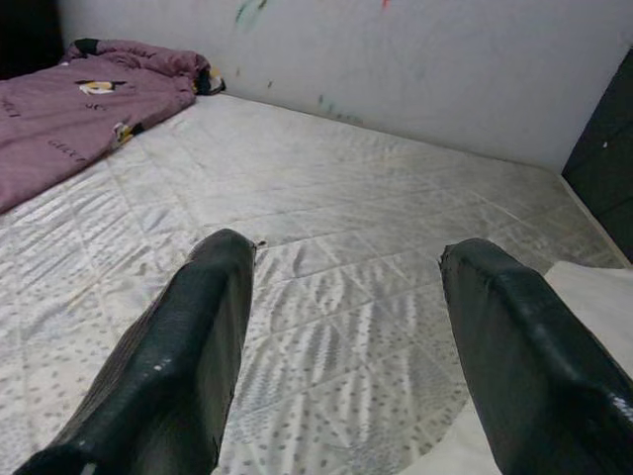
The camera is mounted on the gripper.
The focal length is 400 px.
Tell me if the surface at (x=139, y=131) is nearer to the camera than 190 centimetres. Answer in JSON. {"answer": true}
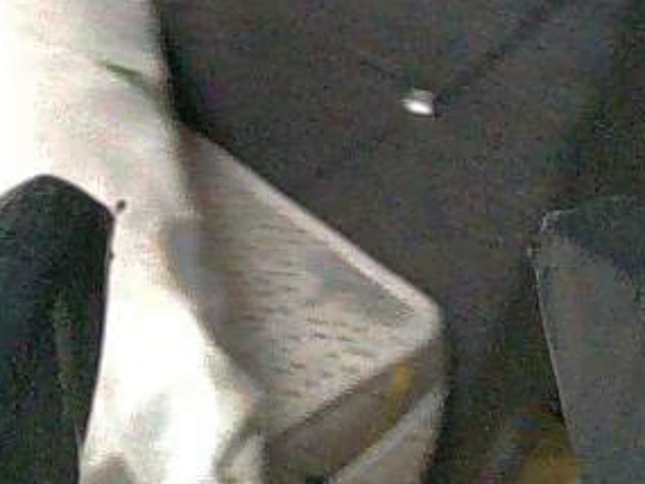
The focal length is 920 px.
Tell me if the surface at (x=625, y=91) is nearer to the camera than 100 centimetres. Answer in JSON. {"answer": true}
